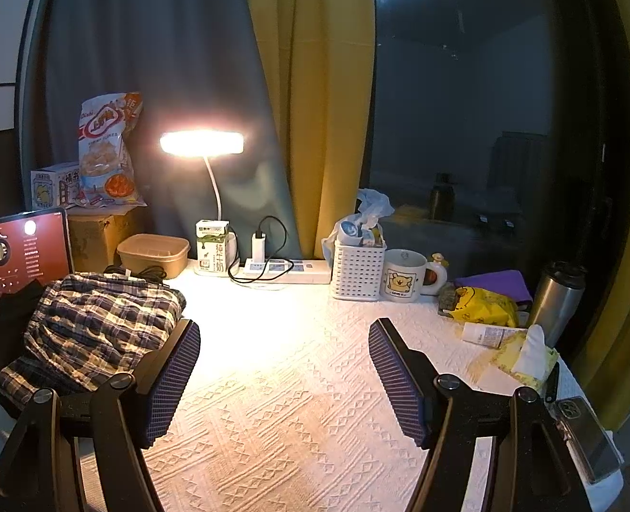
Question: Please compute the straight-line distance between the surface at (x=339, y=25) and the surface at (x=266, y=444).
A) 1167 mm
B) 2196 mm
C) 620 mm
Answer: C) 620 mm

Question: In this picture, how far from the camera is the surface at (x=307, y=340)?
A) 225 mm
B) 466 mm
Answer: B) 466 mm

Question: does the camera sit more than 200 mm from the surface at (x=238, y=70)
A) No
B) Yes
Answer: B) Yes

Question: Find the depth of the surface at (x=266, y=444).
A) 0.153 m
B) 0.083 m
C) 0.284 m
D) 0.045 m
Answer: C) 0.284 m

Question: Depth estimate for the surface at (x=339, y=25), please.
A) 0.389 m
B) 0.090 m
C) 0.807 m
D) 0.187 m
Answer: A) 0.389 m

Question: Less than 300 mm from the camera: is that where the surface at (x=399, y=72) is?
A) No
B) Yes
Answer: A) No

